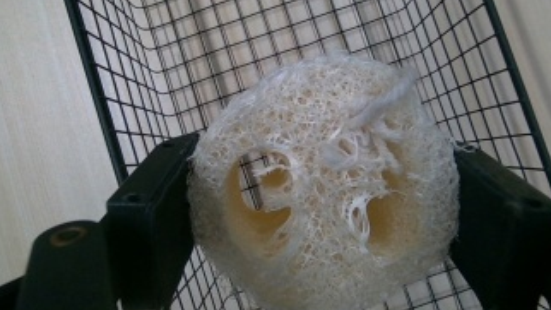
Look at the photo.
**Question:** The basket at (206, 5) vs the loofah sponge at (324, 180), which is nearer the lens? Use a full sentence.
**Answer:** Of the basket at (206, 5) and the loofah sponge at (324, 180), the one in front from the camera's view is the loofah sponge.

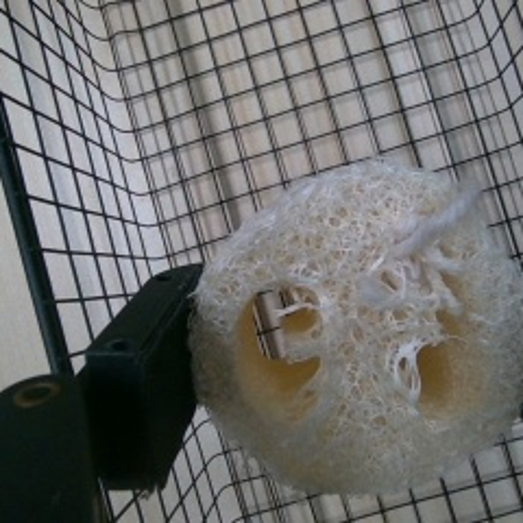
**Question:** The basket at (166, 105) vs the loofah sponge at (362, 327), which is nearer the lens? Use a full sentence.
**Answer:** Of the basket at (166, 105) and the loofah sponge at (362, 327), the one in front from the camera's view is the loofah sponge.

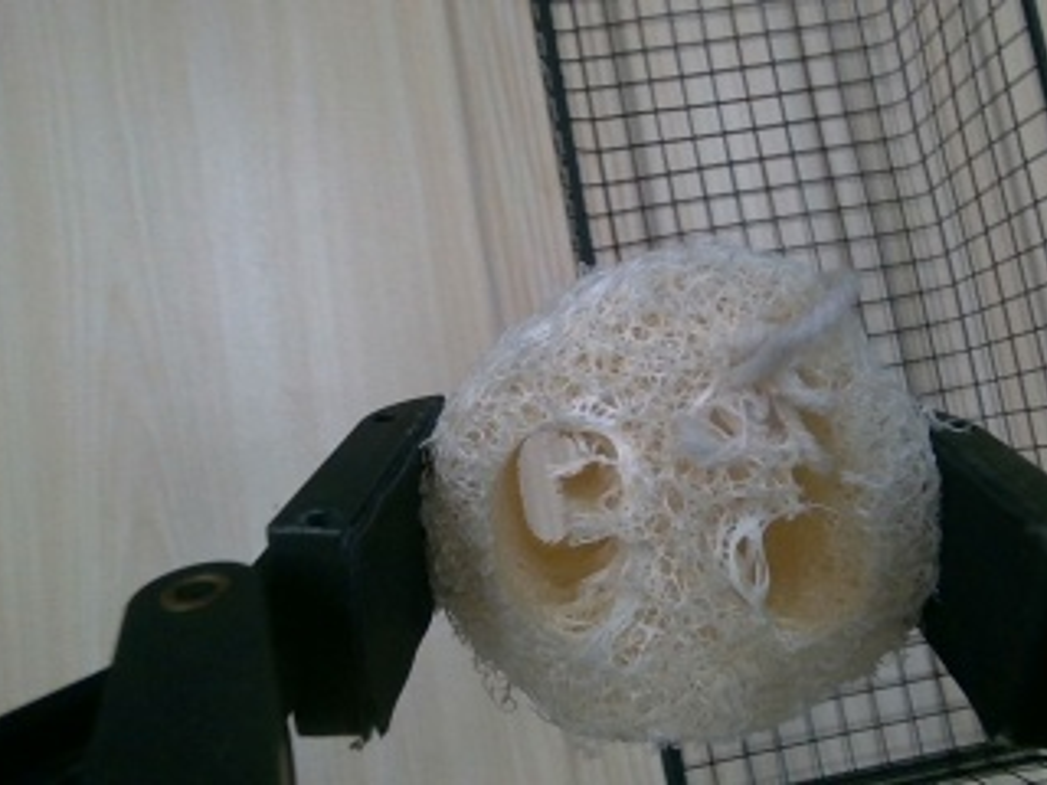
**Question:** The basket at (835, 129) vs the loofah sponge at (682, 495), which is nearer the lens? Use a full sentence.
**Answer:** Of the basket at (835, 129) and the loofah sponge at (682, 495), the one in front from the camera's view is the loofah sponge.

